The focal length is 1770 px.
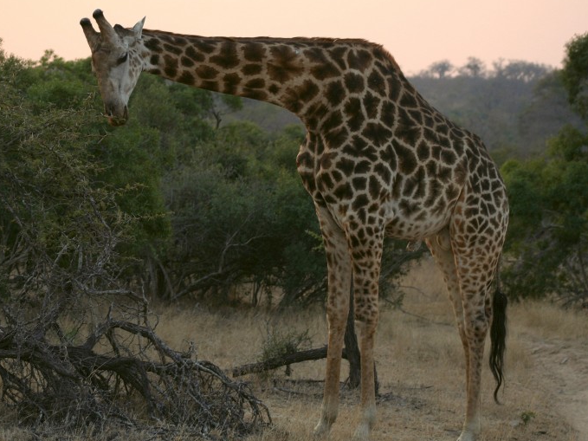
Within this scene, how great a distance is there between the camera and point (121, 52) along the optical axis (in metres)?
11.6

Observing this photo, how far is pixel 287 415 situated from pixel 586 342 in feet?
38.3

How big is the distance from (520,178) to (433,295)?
141 inches

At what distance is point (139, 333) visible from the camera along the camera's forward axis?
530 inches

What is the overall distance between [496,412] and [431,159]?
4919mm

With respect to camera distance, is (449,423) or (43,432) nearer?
(43,432)

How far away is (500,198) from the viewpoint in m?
14.7

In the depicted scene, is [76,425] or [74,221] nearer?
[76,425]

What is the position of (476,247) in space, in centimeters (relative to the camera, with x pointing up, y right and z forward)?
(-22, 149, 1443)

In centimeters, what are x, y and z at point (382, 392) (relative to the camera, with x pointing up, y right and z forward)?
(-186, 96, 1917)

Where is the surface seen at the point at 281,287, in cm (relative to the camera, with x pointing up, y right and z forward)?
(-113, -22, 3003)

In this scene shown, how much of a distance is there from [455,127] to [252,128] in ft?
103

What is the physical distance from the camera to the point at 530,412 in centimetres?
1688

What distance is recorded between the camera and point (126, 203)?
21812mm

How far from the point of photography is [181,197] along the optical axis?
96.1 ft

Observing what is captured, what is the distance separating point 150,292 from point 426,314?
18.7 ft

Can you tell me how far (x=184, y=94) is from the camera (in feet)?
133

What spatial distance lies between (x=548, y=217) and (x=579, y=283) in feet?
5.00

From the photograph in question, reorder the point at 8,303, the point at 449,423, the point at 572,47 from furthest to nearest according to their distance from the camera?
the point at 572,47
the point at 449,423
the point at 8,303

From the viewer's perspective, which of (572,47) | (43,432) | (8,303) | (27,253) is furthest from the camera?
(572,47)

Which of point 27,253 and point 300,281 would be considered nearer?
point 27,253

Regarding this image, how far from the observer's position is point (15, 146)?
14356 mm

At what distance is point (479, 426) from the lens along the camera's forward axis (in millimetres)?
14229
